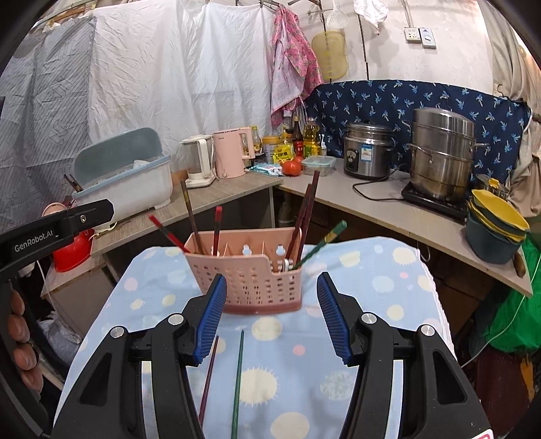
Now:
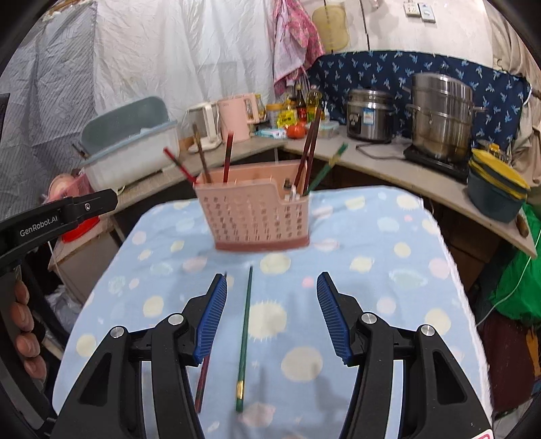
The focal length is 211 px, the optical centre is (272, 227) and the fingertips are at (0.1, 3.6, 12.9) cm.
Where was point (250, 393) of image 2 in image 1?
out of view
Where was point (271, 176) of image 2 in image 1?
[264, 242]
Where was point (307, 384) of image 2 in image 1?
out of view
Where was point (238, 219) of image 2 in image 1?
[229, 286]
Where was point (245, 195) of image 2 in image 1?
[237, 266]
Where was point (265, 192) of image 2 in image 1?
[257, 265]
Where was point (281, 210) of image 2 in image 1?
[273, 280]
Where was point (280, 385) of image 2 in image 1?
out of view
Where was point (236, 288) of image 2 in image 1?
[228, 352]
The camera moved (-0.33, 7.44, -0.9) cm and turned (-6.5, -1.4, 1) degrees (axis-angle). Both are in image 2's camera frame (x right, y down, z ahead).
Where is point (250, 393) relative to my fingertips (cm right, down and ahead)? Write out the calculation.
Match in image 1: out of view, so can't triangulate
Depth by eye ~ 19.2 cm
Right of the camera ~ -2.6 cm
Down from the camera ~ 20.0 cm
From the fingertips = (right, down, depth) - fingertips = (-2.6, 20.0, 19.2) - (0.1, 3.6, 12.9) = (-2.7, 16.4, 6.3) cm
Between the fingers? no
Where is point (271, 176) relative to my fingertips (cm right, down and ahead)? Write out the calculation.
Match in image 1: (264, 242)
Lens distortion: small
Without the rotation = (264, 242) rotated by (6.5, 1.4, -1) degrees = (269, 218)
Parallax in y = 218 - 176 = 42 px
Pixels from centre = 218 - 227 = -9 px
Depth = (focal length * move down - pixels from centre * move ahead) / parallax = (211 * 7.44 - (-9) * (-0.9)) / 42 = (1569.84 - 8.1) / 42 = 1561.74 / 42 = 37.2 cm
Right of the camera ~ -0.1 cm
Down from the camera ~ -9.1 cm
From the fingertips = (right, down, depth) - fingertips = (-0.1, -9.1, 37.2) - (0.1, 3.6, 12.9) = (-0.2, -12.7, 24.3) cm
Between the fingers? no
